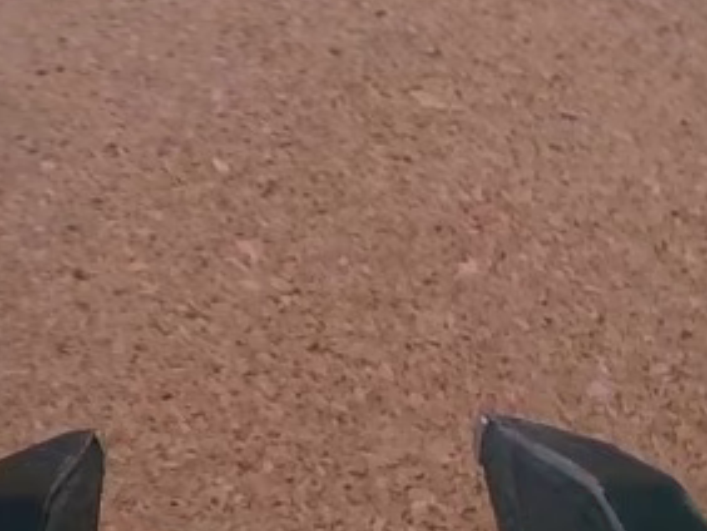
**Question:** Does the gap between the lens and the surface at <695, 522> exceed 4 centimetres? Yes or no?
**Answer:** yes

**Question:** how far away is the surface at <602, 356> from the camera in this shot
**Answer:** About 14.6 centimetres from the camera.

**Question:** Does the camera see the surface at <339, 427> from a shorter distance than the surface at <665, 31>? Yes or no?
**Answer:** yes

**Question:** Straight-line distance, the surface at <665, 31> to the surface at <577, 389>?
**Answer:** ~9.2 centimetres

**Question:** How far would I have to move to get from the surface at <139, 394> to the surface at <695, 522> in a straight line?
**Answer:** Roughly 8.9 centimetres.

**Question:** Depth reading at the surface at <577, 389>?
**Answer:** I'd say 14.1 centimetres.

